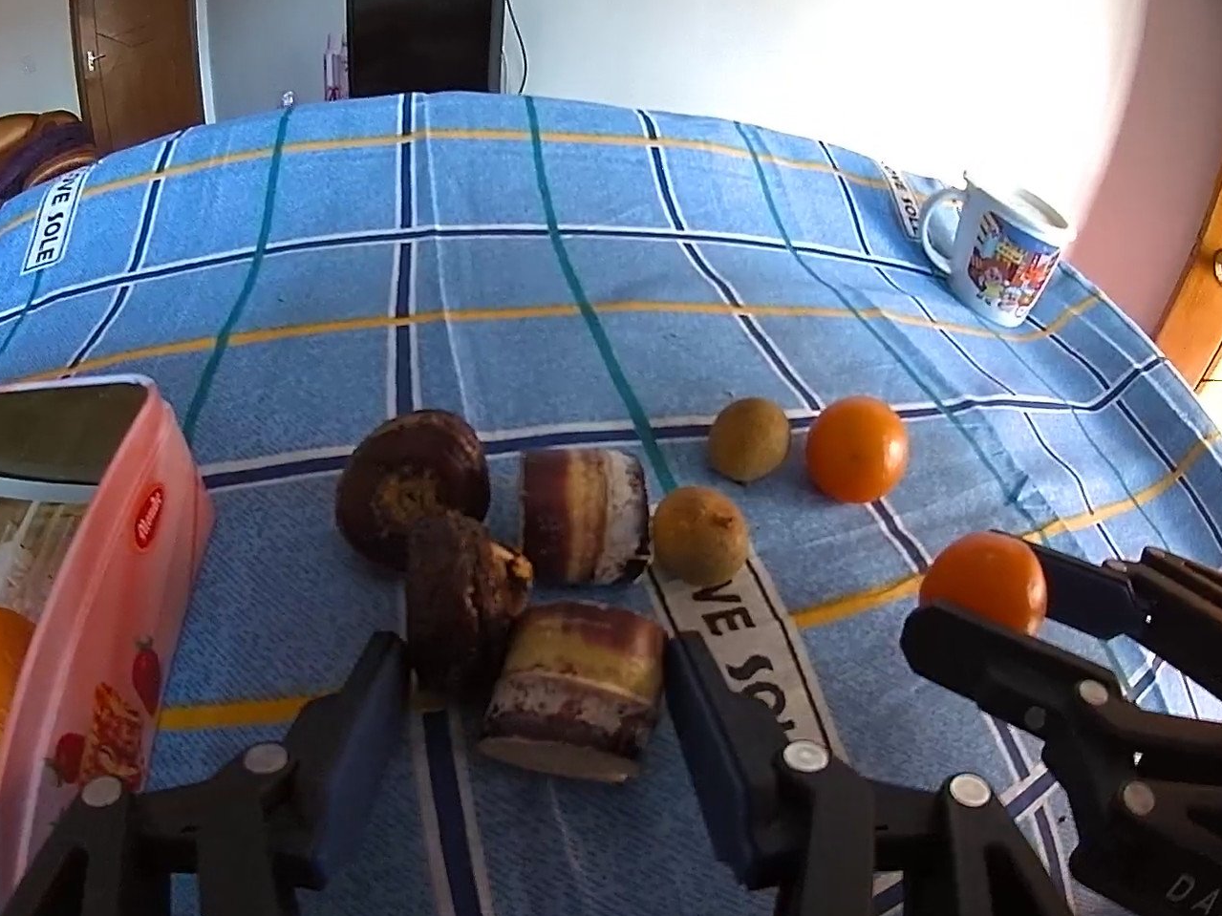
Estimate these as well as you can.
How wide is the dark brown fruit located at (464, 586) from the gripper's point of view? Tell me briefly. I'd put it at 0.9 in.
What's the real length of the dark brown fruit located at (464, 586), longest dimension? Tell me briefly. That's around 1.4 in.
quick check: the orange located at (857, 440) or the dark brown fruit located at (464, 586) closer to cam? Tell me briefly. Should be the dark brown fruit.
Give the depth of the cut brown-purple fruit located at (581, 681) relative to the camera. Tell me briefly. Maybe 3.9 in.
